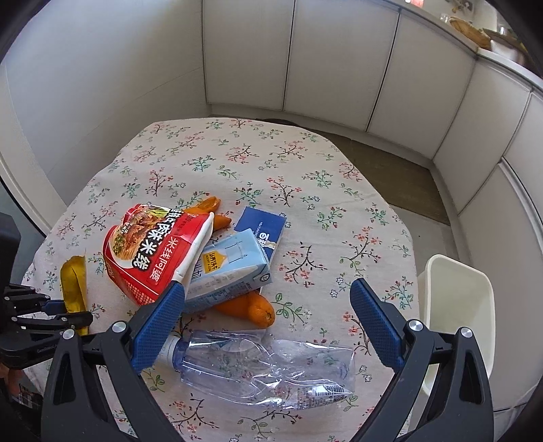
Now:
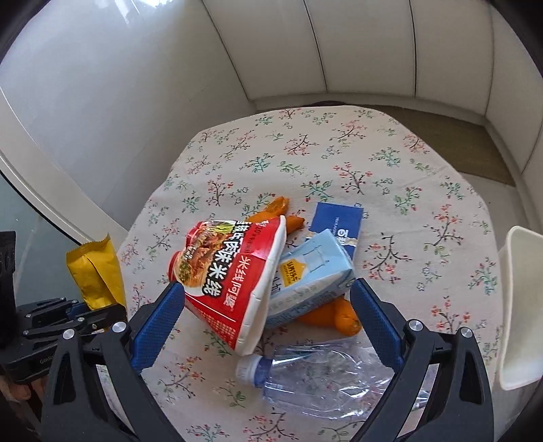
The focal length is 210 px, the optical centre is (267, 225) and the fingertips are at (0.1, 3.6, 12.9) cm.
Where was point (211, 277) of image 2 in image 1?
[142, 251]
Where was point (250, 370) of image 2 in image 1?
[169, 349]
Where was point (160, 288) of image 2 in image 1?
[91, 267]
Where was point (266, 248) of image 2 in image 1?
[193, 234]
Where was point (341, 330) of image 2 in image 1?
[255, 321]
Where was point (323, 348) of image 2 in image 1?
[237, 336]
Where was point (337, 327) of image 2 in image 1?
[251, 318]
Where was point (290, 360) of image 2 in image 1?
[206, 344]
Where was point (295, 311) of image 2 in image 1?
[212, 297]
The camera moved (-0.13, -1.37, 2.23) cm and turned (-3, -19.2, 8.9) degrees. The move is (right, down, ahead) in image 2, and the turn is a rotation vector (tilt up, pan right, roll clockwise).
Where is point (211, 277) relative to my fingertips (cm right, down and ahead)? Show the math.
Match in image 1: (142, 251)
Lens distortion: too large to triangulate
Depth ≈ 15.1 cm
Right of the camera ≈ -4.2 cm
Down from the camera ≈ 3.9 cm
From the fingertips = (right, down, depth) − fingertips = (-4.2, 3.9, 15.1) − (0.1, 3.6, 12.9) = (-4.3, 0.3, 2.2) cm
If I closed now, would that point be between the fingertips? no
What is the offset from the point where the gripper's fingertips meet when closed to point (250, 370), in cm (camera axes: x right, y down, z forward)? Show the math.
Match in image 1: (169, 349)
Lens distortion: significant, but it mostly cancels in the depth
Without the rotation = (169, 349) rotated by (3, 19.2, -8.9) degrees = (264, 333)
Disparity in y = 333 − 370 = -37 px
Pixels from centre = 333 − 225 = 108 px
Depth = (focal length × move down − pixels from centre × move ahead) ÷ disparity = (210 × (-1.37) − 108 × 2.23) ÷ (-37) = (-287.7 − 240.84) ÷ (-37) = -528.54 ÷ (-37) = 14.3 cm
Right of the camera ≈ -1.4 cm
Down from the camera ≈ 12.0 cm
From the fingertips = (right, down, depth) − fingertips = (-1.4, 12.0, 14.3) − (0.1, 3.6, 12.9) = (-1.5, 8.4, 1.4) cm
If I closed now, would that point be between the fingertips? no
